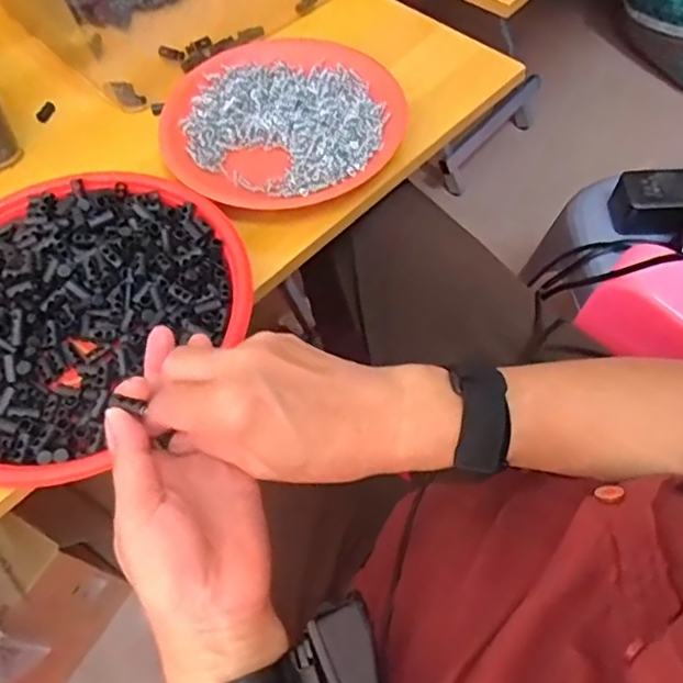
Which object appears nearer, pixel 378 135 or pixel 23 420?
pixel 23 420

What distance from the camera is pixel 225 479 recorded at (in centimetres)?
33.1

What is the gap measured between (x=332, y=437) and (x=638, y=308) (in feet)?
0.880

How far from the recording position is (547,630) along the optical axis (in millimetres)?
254

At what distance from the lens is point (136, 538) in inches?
11.22

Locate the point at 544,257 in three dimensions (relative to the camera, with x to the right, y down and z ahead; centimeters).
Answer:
(26.7, -11.1, 81.1)

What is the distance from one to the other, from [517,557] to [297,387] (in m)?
0.154

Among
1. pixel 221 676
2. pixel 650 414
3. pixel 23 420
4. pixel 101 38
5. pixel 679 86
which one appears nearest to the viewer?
pixel 221 676

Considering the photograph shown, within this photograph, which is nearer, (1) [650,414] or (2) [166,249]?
(1) [650,414]

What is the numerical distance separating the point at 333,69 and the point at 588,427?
0.374 meters

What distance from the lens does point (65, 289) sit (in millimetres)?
424

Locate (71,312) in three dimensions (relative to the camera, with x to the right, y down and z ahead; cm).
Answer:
(-18.5, -2.0, 42.3)

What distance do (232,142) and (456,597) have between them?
1.251 feet

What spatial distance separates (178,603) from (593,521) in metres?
0.193

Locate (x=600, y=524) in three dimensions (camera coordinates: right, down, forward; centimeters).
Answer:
(11.7, 8.3, 27.9)

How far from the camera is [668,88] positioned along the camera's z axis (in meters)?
1.227

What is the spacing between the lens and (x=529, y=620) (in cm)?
26.1

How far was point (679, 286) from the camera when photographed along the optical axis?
417mm

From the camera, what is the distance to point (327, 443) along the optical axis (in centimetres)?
28.7

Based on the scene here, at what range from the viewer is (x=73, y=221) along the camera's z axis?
1.446 feet

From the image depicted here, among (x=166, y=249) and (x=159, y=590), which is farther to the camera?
(x=166, y=249)

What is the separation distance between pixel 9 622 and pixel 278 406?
50.7cm

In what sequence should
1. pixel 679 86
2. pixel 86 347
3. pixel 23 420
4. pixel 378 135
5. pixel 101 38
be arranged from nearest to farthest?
pixel 23 420, pixel 86 347, pixel 378 135, pixel 101 38, pixel 679 86
